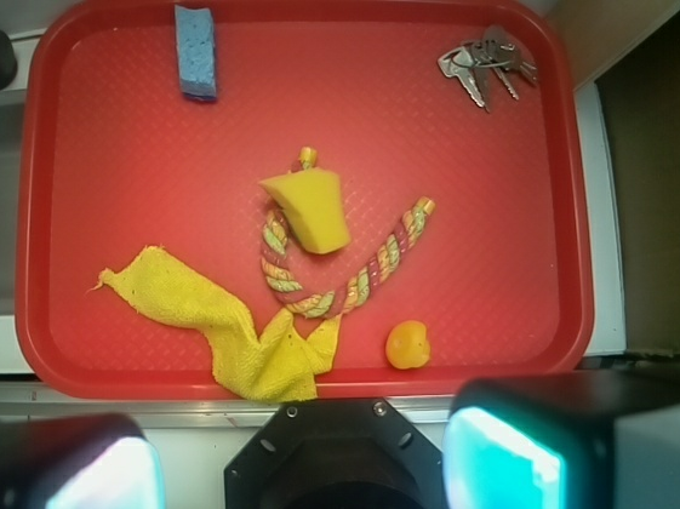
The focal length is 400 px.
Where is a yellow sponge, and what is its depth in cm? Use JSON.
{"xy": [309, 209], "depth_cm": 25.0}
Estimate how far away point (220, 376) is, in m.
0.268
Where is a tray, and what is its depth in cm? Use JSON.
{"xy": [106, 159], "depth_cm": 28.8}
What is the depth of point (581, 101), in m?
0.311
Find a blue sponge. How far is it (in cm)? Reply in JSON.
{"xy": [194, 51], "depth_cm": 27.7}
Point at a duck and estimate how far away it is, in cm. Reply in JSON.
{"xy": [409, 347], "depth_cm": 27.3}
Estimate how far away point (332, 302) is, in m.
0.283
